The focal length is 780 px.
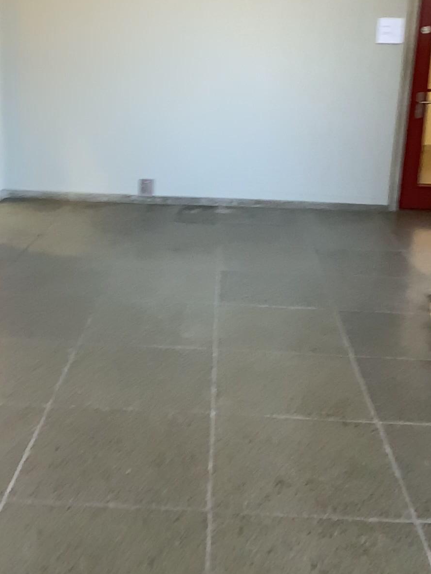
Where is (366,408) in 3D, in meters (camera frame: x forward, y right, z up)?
(3.34, 0.64, -0.51)

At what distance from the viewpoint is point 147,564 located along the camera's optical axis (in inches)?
92.9

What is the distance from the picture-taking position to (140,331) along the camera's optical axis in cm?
404

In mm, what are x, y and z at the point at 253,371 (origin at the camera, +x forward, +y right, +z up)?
(3648, 176, -388)

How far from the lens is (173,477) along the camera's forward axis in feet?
9.18

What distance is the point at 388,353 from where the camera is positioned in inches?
154

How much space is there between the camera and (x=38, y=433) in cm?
303

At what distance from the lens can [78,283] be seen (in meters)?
4.69

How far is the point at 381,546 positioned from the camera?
8.14ft

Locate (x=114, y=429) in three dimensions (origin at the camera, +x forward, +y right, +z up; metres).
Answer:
(3.09, -0.39, -0.55)

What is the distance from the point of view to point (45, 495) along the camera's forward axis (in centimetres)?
266

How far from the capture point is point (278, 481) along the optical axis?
9.21 feet

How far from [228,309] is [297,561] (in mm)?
2110
